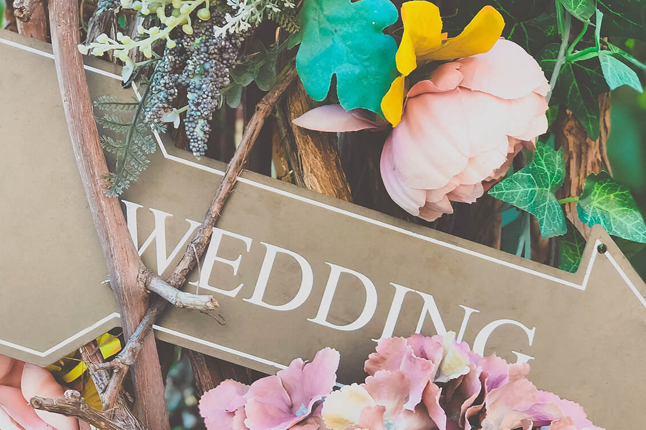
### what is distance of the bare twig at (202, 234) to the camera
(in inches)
Somewhere near 15.4 in.

